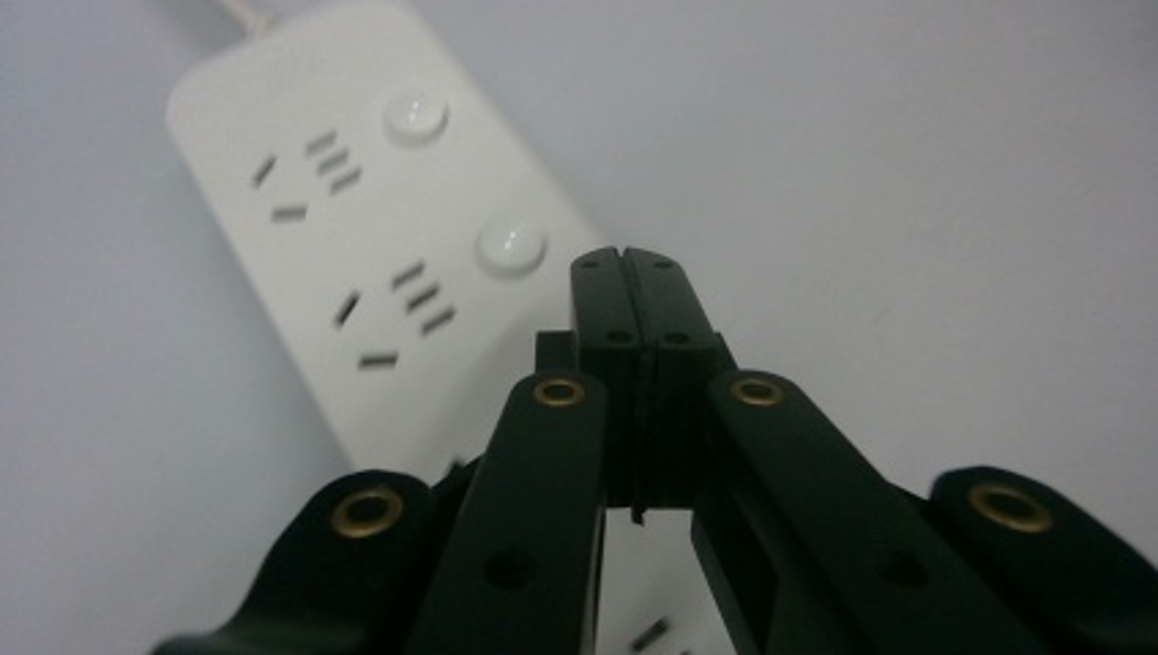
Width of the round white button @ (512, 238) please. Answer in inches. Around 0.6 in.
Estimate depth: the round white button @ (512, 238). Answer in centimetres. Around 12.6 cm.
